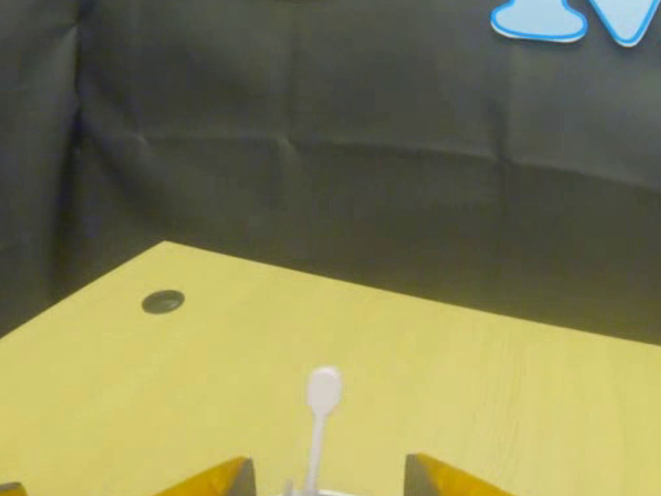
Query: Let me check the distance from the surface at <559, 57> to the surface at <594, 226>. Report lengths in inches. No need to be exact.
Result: 9
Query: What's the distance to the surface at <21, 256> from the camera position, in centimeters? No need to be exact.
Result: 68
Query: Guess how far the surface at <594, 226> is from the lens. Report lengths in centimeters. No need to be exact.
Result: 44
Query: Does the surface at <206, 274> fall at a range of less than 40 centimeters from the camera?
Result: No
